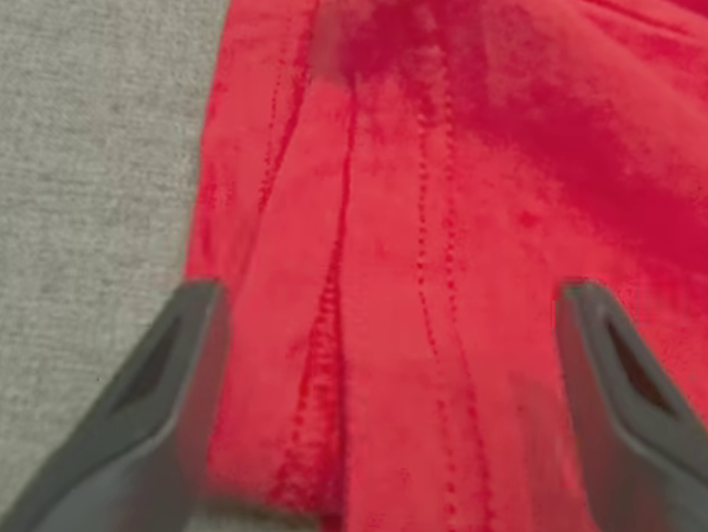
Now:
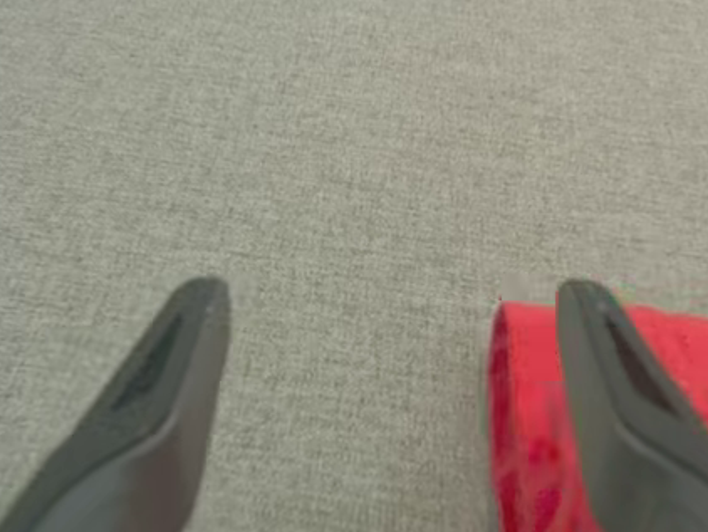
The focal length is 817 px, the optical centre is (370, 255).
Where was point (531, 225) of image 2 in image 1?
hidden
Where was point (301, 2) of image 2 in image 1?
out of view
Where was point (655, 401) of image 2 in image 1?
on the gripper
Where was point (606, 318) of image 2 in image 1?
on the gripper
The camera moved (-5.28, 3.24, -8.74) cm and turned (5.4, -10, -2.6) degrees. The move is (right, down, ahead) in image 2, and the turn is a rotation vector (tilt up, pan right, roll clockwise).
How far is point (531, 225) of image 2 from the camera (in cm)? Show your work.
In image 1: hidden, so can't triangulate
Depth ~ 20.1 cm
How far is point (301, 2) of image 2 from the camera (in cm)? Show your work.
In image 1: out of view, so can't triangulate
Depth ~ 26.6 cm
